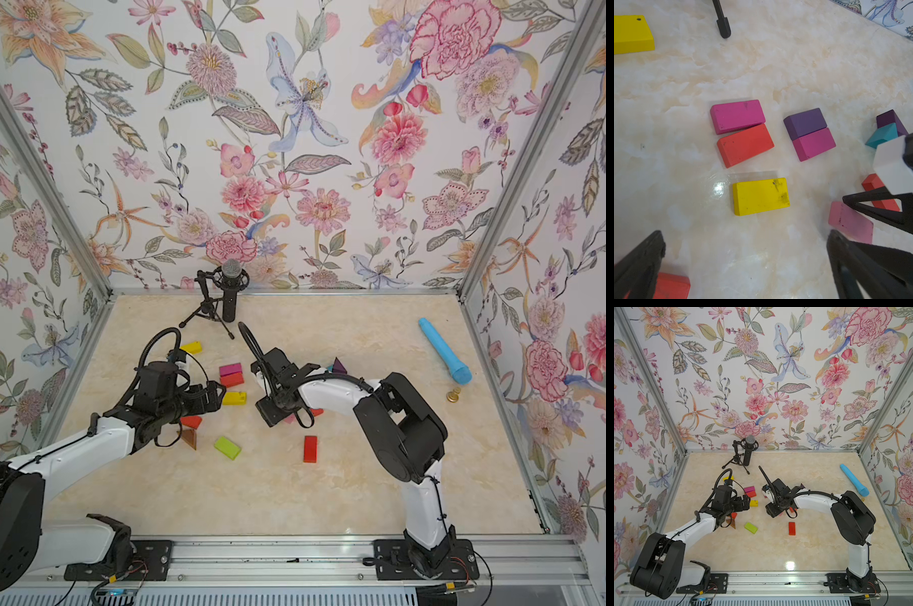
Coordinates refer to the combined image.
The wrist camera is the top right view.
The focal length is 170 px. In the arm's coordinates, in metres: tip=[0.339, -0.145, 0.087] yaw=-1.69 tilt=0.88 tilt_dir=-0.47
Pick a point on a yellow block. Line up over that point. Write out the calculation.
Yellow block: at (760, 196)
Where the gripper would land: (715, 227)
Error right in the image ≈ 0.041 m
Error up in the image ≈ 0.027 m
Image right, in the arm's axes = (cos(yaw), sin(yaw)) = (cos(-1.69), sin(-1.69)) = (-0.119, -0.993)
Image up, in the arm's axes = (-sin(yaw), cos(yaw)) = (0.993, -0.119)
Move = error right × image right + error up × image up = 0.041 × (-0.119, -0.993) + 0.027 × (0.993, -0.119) = (0.022, -0.044) m
Target = tip + move = (0.339, -0.145) + (0.022, -0.044) = (0.361, -0.189) m
Length of the move = √(0.022² + (-0.044)²) = 0.049 m
Lined up already (within 0.02 m)? 0.049 ≥ 0.02, so no
